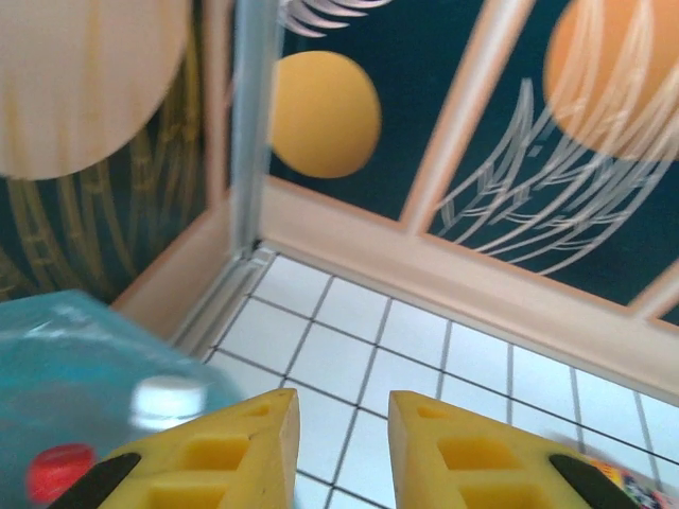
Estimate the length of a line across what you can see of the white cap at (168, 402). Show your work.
True size ≈ 3.3 cm
Edge pixels: (132, 400), (204, 405)
Size in pixels = √((204 − 132)² + (405 − 400)²) = 72 px
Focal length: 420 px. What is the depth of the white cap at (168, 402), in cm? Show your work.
Depth = focal length × true size / size in pixels = 420 × 3.3 / 72 = 19.2 cm
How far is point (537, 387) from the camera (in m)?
0.608
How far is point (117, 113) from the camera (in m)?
0.350
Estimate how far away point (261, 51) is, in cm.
51.1
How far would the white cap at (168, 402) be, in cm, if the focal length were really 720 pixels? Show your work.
Depth = focal length × true size / size in pixels = 720 × 3.3 / 72 = 33.0 cm
